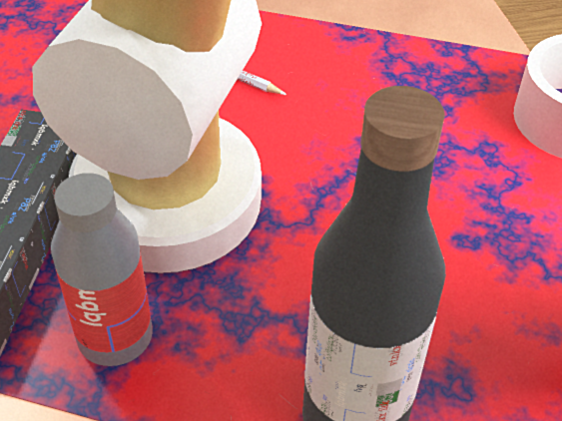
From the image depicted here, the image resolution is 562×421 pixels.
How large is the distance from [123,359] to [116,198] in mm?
108

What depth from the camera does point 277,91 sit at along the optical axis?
675 millimetres

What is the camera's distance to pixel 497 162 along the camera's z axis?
2.079 ft

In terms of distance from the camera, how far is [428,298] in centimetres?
37.6

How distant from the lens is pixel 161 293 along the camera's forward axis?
0.548 meters

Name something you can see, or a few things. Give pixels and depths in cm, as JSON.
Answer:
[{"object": "bottle", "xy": [100, 271], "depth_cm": 44.6}]

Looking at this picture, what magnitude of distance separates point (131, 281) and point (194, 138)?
8.6 centimetres

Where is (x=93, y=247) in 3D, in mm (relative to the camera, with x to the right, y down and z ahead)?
(-97, 19, 440)

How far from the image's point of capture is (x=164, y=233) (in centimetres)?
53.6

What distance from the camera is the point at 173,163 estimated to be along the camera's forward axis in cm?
48.3

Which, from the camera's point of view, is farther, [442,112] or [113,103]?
[113,103]

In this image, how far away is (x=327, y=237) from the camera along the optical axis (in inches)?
15.02

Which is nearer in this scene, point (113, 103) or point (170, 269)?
point (113, 103)

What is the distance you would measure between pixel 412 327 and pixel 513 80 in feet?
1.230

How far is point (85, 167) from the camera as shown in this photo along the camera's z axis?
0.574 m

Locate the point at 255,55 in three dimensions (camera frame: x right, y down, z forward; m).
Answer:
(-0.022, -0.131, 0.714)

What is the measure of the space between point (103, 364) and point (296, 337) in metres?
0.118
